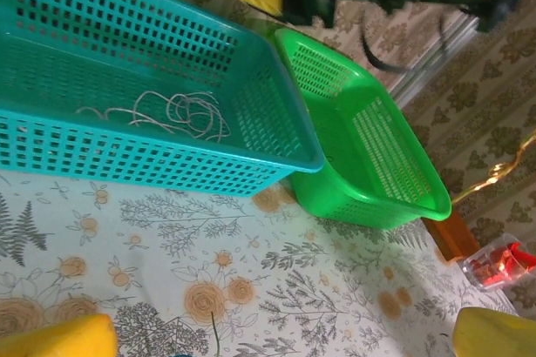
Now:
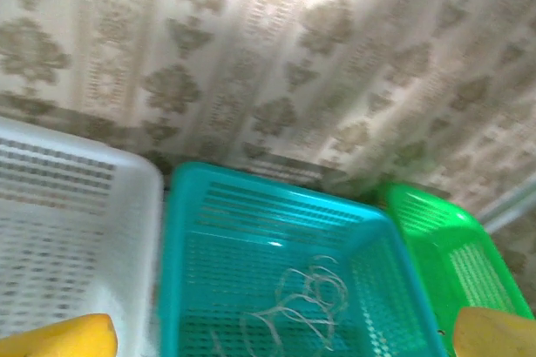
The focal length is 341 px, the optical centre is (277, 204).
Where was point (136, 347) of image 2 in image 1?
out of view
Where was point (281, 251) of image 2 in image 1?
[145, 80]
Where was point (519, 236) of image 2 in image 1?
[423, 109]
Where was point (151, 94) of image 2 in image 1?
out of view
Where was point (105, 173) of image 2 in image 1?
out of view
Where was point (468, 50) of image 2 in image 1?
out of view
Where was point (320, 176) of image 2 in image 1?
hidden
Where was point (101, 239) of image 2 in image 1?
out of view
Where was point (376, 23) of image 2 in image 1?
out of view
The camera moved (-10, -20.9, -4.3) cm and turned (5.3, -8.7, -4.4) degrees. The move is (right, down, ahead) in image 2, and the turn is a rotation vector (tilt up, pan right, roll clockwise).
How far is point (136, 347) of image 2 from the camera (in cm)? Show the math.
In image 1: out of view, so can't triangulate
Estimated depth: about 26.8 cm
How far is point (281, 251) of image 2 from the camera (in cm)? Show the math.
In image 1: (145, 80)
Lens distortion: small
Without the rotation = (145, 80) rotated by (-5.3, 8.7, 4.4) degrees = (212, 112)
Parallax in y = 112 - 251 = -139 px
Pixels from centre = 112 - 204 = -92 px
Depth = (focal length * move down - pixels from centre * move ahead) / parallax = (341 * (-20.9) - (-92) * (-4.3)) / (-139) = (-7126.9 - 395.6) / (-139) = -7522.5 / (-139) = 54.1 cm
